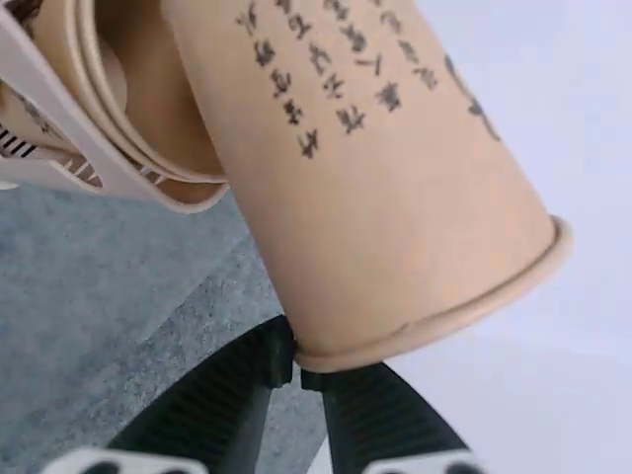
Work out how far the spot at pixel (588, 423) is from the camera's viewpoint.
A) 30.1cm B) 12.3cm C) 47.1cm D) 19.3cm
C) 47.1cm
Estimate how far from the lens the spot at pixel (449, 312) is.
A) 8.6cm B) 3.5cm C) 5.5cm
A) 8.6cm
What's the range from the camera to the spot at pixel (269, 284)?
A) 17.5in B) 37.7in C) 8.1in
A) 17.5in
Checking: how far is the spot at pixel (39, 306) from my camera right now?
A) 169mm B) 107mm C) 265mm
C) 265mm
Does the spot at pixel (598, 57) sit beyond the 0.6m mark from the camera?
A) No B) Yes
A) No
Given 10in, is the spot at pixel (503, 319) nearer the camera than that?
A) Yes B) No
B) No
